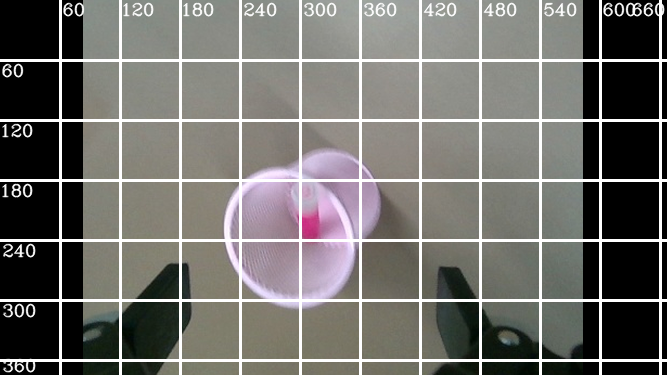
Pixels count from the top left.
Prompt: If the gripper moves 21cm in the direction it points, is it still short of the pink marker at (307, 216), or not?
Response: no

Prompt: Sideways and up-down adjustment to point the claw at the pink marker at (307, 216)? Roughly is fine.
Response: left by 1cm / up by 0cm

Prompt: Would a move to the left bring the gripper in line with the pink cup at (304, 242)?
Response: yes

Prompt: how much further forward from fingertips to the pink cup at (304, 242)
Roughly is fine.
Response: 18cm

